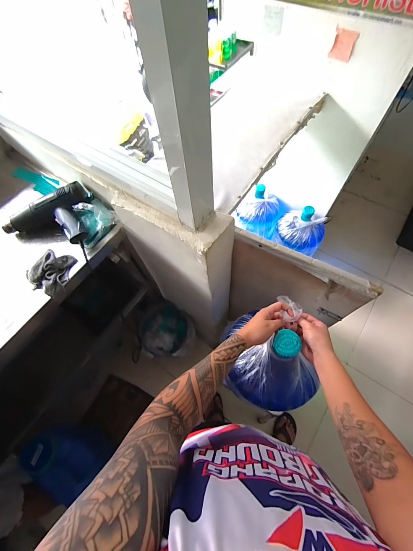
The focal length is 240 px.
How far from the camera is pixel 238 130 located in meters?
0.859

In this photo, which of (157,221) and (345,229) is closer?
(157,221)

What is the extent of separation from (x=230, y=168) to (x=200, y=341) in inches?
31.63

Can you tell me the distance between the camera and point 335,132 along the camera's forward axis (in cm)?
94.9

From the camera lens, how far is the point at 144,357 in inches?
43.54

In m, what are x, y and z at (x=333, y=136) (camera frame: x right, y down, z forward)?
(0.501, -0.549, 0.963)

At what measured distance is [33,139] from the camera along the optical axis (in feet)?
2.295

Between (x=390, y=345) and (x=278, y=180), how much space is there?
41.93 inches

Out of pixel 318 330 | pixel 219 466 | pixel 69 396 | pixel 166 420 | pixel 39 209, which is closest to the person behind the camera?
pixel 219 466

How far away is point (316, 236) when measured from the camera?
1217mm

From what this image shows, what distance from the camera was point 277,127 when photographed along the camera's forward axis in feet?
2.670

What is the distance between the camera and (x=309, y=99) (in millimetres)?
883

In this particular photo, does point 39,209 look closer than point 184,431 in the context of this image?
No

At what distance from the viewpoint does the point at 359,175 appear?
1.712 metres

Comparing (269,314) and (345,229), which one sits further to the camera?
(345,229)

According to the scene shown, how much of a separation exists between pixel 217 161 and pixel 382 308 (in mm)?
1228

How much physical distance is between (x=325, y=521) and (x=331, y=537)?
2.5cm

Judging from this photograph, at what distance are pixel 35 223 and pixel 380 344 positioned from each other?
5.354 ft

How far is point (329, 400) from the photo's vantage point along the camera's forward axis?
0.440 meters

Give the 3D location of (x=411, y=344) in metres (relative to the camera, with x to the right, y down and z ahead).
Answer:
(1.075, 0.362, 1.280)

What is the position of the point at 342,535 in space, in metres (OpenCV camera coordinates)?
(0.126, 0.240, 0.226)

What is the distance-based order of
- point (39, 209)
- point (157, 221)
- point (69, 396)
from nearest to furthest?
point (157, 221)
point (39, 209)
point (69, 396)

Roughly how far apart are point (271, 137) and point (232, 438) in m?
0.841
